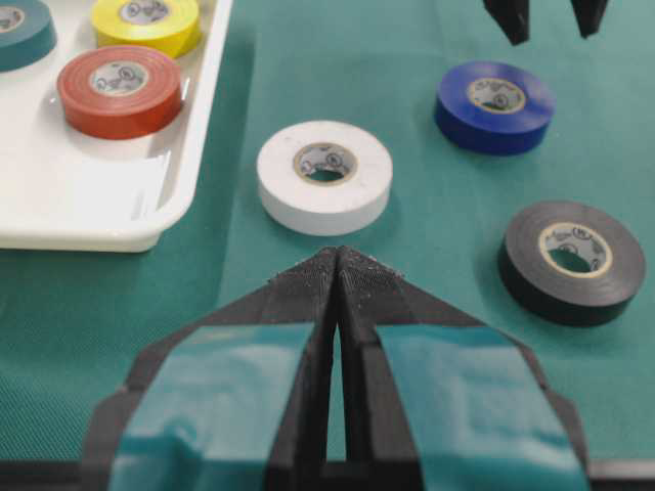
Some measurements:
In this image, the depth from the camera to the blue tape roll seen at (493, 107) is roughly 37.3 centimeters.
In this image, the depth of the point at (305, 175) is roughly 34.1 centimeters.
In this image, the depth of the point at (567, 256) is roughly 31.3 centimeters.
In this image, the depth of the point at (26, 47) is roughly 39.3 centimeters.
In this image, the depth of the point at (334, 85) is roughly 40.0 centimeters.
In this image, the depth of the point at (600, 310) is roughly 28.1 centimeters.
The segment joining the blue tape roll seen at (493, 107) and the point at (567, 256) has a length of 10.5 centimeters.
